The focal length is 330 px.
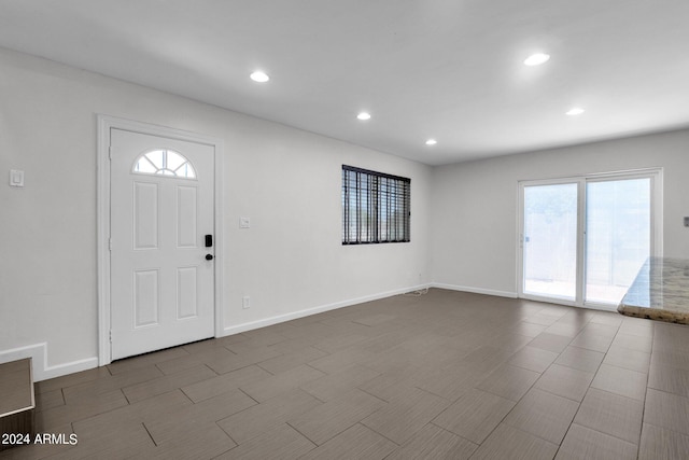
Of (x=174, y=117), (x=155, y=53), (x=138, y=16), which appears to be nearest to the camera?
(x=138, y=16)

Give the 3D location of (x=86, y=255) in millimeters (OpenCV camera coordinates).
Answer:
(-2235, 224, 2844)

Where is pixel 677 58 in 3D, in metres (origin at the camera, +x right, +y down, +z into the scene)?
(2.62, -1.35, 2.58)

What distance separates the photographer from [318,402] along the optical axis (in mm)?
2355

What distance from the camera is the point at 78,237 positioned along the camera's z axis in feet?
9.20

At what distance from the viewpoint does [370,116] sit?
3.99m

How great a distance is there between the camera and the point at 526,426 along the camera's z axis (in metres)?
2.06

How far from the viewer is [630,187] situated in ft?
15.8

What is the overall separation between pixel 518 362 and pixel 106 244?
12.8 ft

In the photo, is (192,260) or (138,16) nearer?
(138,16)

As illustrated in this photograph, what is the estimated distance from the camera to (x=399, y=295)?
6004mm

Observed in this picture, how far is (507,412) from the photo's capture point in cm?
221

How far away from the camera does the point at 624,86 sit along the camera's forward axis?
3.07 metres

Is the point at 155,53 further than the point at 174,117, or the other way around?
the point at 174,117

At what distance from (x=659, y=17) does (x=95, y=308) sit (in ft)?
15.5

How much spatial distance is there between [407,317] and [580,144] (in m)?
3.86

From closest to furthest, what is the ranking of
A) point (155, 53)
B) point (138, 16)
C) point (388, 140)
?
point (138, 16)
point (155, 53)
point (388, 140)

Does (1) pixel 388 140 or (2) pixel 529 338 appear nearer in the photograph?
(2) pixel 529 338

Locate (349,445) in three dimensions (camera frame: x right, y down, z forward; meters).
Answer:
(0.03, 1.24, 1.89)

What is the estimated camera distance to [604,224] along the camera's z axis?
502 cm

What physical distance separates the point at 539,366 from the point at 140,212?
13.0 ft

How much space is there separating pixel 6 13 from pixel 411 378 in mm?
3812

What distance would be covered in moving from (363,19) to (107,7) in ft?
5.22
